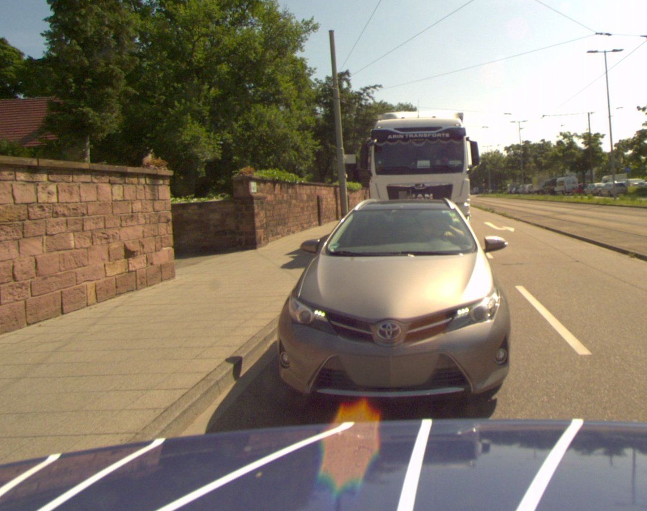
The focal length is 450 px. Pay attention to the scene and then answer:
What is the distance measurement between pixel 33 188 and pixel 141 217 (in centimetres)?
201

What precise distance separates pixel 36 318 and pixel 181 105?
78.4ft

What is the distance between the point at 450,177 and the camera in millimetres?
10047

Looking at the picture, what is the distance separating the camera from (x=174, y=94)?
101ft

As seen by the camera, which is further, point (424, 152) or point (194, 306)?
point (424, 152)

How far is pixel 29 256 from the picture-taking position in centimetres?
624

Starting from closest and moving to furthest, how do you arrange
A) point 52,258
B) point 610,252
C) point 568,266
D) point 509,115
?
point 52,258 < point 568,266 < point 610,252 < point 509,115

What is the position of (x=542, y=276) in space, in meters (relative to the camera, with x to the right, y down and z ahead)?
(4.11, 0.43, 7.78)

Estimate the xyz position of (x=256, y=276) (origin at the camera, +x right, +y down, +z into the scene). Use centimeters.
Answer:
(-121, 37, 969)

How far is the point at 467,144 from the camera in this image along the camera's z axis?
10251 mm

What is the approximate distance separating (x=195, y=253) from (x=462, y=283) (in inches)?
462

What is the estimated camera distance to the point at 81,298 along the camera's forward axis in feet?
23.0

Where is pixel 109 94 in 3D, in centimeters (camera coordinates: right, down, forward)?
(-643, -514, 1544)

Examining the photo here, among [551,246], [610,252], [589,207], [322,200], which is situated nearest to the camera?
[610,252]

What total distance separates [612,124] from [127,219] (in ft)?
93.0

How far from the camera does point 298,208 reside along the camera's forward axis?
1778 cm

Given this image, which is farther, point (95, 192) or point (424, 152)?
point (424, 152)

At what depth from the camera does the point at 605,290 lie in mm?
6419

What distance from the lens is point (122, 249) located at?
7.75 meters

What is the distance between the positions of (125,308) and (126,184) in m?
1.92

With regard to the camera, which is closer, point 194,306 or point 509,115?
point 194,306

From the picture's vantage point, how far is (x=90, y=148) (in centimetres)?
1598

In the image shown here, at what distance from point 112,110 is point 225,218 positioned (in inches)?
252
